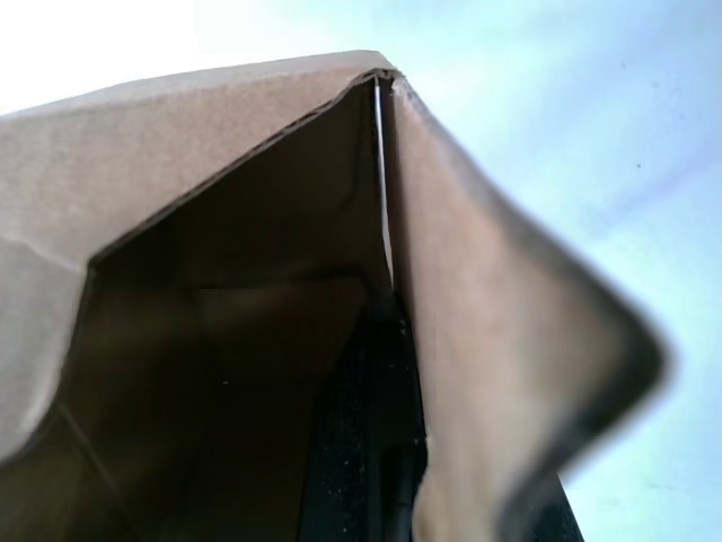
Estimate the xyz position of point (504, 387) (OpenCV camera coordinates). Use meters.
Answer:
(0.019, 0.016, 0.058)

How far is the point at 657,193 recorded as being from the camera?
0.196 metres

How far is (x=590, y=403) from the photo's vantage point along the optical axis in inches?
2.50

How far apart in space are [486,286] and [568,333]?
0.51 inches

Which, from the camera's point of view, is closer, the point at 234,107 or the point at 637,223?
the point at 234,107

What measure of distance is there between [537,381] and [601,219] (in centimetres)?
16.7

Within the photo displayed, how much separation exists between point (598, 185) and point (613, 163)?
0.011 metres

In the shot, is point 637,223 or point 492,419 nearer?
point 492,419

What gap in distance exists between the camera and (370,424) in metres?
0.064

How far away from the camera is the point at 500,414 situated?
59 mm

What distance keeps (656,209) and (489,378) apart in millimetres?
186

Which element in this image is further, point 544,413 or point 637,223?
point 637,223

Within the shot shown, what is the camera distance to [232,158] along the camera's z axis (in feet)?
0.182

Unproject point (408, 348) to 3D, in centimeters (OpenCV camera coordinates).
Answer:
(0.8, 1.3, 7.4)

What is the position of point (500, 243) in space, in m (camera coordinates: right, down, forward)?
(0.020, -0.004, 0.062)

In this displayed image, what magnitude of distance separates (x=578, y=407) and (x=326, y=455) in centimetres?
3.5

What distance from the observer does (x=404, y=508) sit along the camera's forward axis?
6.1 centimetres

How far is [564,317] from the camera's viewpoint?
61 mm

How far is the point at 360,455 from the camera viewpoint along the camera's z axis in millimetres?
60

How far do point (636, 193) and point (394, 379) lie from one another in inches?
7.06

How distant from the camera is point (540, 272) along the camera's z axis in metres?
0.062
